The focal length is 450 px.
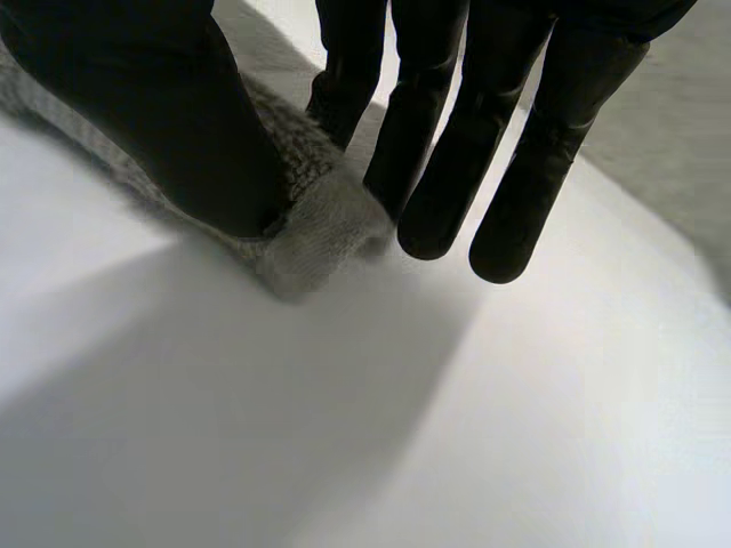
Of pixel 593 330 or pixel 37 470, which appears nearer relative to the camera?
pixel 37 470

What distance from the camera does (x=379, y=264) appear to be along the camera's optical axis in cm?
17.5

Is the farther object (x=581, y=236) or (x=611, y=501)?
(x=581, y=236)

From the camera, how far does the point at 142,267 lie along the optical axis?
122 millimetres

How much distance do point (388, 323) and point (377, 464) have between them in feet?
0.162

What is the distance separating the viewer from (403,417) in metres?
0.134

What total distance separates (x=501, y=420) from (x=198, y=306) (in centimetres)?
10.6

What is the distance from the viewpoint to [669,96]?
0.508 metres

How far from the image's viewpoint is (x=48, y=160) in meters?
0.130

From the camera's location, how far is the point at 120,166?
0.136m

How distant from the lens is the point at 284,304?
0.139 metres

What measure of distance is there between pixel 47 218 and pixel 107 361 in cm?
4.5

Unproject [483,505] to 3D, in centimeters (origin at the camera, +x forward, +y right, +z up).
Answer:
(12.9, 3.5, -6.8)

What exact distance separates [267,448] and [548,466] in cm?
9.8

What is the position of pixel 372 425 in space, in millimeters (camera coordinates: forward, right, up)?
(127, 3, -44)

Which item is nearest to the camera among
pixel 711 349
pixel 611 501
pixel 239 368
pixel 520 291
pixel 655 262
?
pixel 239 368

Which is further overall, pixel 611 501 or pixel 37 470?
pixel 611 501

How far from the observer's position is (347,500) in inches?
4.36

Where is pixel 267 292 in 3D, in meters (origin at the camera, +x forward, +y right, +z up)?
(0.139, -0.029, -0.007)

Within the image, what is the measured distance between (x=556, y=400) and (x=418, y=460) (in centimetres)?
7.9

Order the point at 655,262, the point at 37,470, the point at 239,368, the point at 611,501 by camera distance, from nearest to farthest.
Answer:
the point at 37,470 < the point at 239,368 < the point at 611,501 < the point at 655,262

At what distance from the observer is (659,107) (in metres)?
0.516
